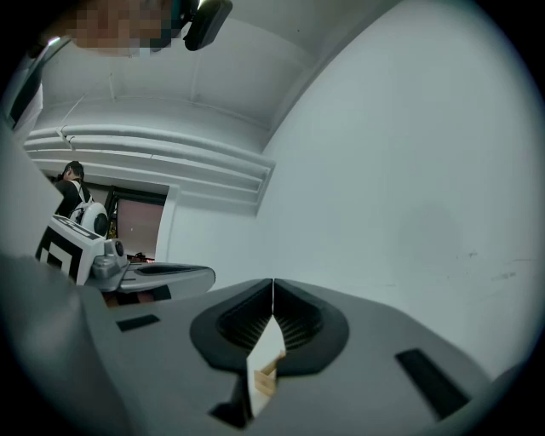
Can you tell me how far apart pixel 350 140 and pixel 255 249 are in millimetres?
1178

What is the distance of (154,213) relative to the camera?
3.394ft

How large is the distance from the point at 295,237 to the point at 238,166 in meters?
0.874

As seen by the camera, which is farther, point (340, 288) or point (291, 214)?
point (291, 214)

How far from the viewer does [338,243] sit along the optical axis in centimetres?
49.2

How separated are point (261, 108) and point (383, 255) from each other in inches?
83.81

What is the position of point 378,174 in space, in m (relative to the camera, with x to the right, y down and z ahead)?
(0.372, -0.143, 0.371)

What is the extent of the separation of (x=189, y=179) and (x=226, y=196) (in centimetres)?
42.3

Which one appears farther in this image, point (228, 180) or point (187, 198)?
point (228, 180)

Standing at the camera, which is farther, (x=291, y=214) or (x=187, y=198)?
(x=187, y=198)

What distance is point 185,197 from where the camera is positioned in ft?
3.607

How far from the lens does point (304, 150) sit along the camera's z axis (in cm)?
78.4

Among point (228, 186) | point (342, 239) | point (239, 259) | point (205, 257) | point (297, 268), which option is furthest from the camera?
point (228, 186)

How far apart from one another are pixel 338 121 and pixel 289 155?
465 mm

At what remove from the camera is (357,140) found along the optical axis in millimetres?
447

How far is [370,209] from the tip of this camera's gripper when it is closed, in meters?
0.458

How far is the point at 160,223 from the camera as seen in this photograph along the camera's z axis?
91.0 centimetres

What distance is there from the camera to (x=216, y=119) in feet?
4.614

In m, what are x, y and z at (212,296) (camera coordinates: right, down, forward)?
(-0.037, 0.050, 0.066)

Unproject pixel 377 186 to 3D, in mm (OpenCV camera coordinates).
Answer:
(365, -99, 374)

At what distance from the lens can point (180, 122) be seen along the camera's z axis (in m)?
1.160

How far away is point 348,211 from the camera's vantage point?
18.56 inches

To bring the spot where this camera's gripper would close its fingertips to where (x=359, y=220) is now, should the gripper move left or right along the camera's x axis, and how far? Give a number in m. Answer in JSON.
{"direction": "right", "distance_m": 0.327}

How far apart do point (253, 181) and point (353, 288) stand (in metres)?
1.371

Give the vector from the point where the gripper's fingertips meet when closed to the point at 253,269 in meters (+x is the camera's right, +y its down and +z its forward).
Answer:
(-0.200, 0.512, 1.141)

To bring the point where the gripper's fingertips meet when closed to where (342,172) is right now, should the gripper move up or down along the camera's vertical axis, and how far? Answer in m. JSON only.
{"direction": "up", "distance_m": 0.238}

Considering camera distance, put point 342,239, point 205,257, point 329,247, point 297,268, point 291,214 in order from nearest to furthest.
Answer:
point 342,239 < point 329,247 < point 297,268 < point 291,214 < point 205,257
